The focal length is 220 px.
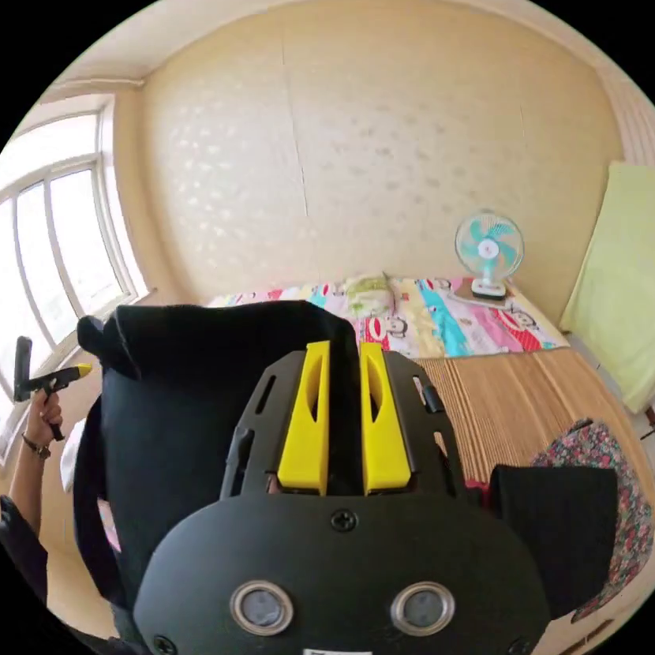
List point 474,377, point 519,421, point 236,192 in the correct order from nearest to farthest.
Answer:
point 519,421 < point 474,377 < point 236,192

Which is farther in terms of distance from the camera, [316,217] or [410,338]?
[316,217]

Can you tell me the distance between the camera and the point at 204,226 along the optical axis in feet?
4.875

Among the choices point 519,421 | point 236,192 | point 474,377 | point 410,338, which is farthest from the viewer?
point 236,192

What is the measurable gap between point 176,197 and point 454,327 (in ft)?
7.006

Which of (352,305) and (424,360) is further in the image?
(352,305)

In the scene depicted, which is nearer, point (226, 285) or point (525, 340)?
point (525, 340)

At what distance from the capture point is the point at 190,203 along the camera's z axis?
4.629 ft

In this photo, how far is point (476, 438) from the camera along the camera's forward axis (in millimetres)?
465

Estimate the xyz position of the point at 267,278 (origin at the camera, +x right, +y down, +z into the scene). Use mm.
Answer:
(-444, -364, 1614)

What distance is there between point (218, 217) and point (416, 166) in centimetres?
134.6

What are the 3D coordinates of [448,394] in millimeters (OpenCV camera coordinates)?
(383, 208, 612)

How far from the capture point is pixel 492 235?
86.1cm

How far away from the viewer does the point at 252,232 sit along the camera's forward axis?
1.450m

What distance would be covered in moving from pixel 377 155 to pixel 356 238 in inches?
20.71

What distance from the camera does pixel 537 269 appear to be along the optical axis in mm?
1070

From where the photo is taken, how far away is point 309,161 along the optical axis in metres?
1.131

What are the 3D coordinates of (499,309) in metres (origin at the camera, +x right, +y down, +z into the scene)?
(0.877, -0.113, 0.926)

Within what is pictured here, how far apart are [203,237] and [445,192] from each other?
170.0cm

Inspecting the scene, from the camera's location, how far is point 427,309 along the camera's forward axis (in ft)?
3.459

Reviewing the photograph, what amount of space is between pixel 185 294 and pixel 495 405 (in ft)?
7.578

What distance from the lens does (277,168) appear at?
118.7 cm

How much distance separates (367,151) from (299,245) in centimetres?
72.3
